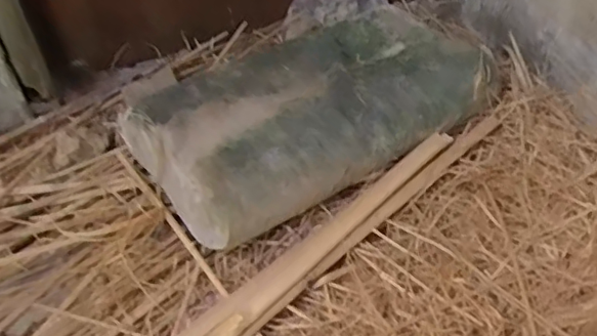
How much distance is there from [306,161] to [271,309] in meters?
0.23

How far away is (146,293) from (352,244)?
308 millimetres

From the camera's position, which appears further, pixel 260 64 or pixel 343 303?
pixel 260 64

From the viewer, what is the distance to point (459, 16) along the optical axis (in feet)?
4.22

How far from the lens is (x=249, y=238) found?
0.90 meters

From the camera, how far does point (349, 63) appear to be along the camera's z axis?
1.07m

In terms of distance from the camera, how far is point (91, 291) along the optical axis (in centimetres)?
89.0

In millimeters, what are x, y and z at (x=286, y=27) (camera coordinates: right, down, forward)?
(-25, -289, 1229)

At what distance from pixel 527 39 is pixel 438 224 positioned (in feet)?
1.45

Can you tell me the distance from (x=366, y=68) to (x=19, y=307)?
674mm

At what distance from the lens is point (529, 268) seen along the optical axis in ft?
2.67

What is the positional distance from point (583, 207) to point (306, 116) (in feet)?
1.42

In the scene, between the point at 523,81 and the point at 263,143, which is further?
the point at 523,81

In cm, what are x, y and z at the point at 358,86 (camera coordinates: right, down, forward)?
(9.9, -13.4, 98.5)

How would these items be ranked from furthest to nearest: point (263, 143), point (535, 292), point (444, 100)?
point (444, 100)
point (263, 143)
point (535, 292)

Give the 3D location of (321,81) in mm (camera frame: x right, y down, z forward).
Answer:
(39, -149, 1029)

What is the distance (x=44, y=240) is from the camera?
90.7 cm

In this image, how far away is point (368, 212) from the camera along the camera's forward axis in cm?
93.1

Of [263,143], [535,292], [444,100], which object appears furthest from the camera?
[444,100]

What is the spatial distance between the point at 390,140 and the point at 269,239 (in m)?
0.25

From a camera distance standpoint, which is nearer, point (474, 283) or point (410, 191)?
point (474, 283)

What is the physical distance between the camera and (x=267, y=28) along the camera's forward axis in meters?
1.23

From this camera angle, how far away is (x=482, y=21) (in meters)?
1.26
